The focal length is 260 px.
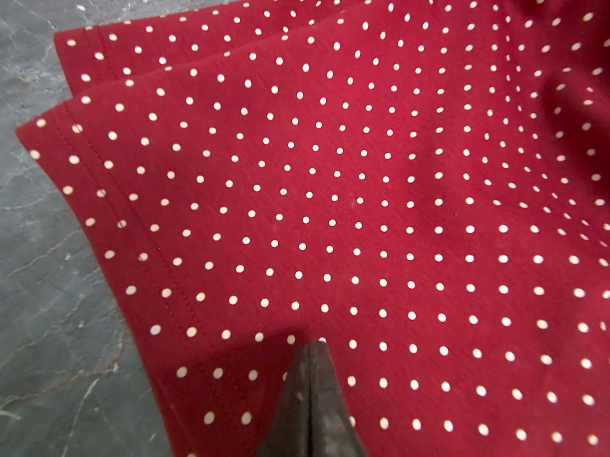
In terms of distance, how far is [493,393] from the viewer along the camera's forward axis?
0.316ft

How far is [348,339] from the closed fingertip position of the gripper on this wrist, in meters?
0.02

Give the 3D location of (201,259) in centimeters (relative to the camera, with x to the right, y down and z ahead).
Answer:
(-4.2, 1.2, 10.7)

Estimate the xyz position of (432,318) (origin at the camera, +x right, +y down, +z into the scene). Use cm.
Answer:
(5.1, 3.4, 10.3)

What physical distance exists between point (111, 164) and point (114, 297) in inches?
2.11

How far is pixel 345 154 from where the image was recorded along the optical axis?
12.3cm

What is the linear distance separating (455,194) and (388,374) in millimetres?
80

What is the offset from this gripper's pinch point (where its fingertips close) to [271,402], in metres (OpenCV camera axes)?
(-0.014, 0.011, -0.004)

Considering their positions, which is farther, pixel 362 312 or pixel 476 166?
pixel 476 166

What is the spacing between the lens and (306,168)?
0.12 m

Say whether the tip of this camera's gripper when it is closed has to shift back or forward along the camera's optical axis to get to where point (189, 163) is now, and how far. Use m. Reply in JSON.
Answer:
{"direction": "forward", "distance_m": 0.019}

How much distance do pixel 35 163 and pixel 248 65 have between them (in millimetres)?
109

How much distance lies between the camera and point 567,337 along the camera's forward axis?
10.2cm

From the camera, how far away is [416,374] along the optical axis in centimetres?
9.6

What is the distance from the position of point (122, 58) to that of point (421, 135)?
6.09 inches

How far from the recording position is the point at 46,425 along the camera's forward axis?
0.303 ft

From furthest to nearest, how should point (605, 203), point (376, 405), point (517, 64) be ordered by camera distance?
1. point (517, 64)
2. point (605, 203)
3. point (376, 405)

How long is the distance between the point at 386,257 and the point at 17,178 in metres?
0.17

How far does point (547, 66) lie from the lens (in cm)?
14.0

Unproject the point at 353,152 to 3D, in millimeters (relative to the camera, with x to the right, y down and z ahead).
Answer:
(24, -35, 124)

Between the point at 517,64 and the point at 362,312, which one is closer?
the point at 362,312

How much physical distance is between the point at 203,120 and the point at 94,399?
0.365ft

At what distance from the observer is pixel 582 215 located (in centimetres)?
12.0

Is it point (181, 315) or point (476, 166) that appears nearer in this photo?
point (181, 315)

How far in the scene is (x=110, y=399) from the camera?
0.10 meters

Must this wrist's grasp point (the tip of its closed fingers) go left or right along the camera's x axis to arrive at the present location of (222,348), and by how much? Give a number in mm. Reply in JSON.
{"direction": "left", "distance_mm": 33}

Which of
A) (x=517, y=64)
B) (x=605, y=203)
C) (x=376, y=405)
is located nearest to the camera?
(x=376, y=405)
